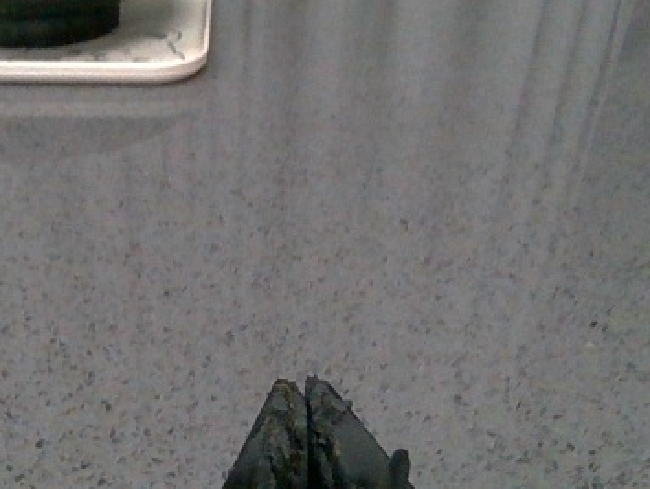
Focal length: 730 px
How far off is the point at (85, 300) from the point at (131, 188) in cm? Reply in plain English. Straight line: 8.3 centimetres.
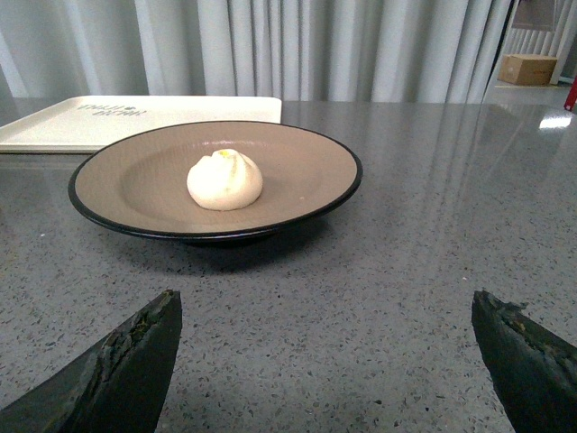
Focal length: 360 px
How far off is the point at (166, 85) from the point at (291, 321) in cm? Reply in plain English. Straight line: 62.2 centimetres.
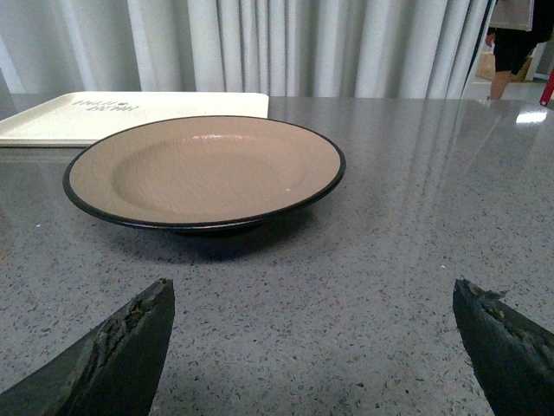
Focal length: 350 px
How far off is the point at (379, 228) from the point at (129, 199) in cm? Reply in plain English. Straight line: 20.2 centimetres.
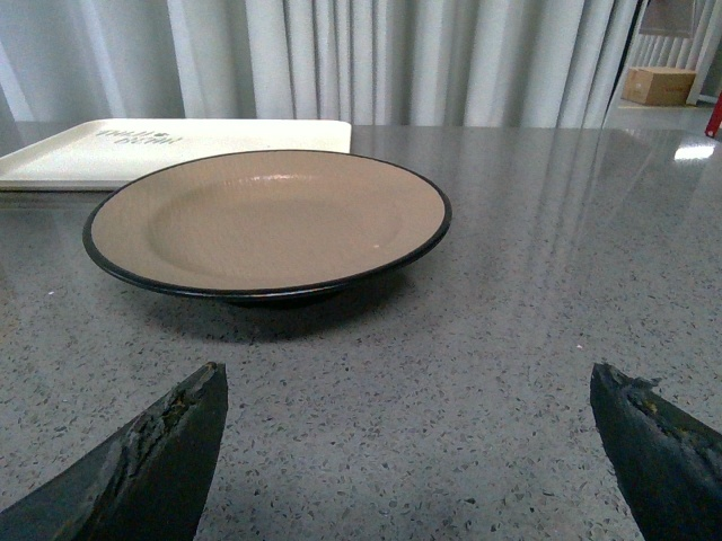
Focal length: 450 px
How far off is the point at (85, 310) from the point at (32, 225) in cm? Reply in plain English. Straight line: 16.4 centimetres.
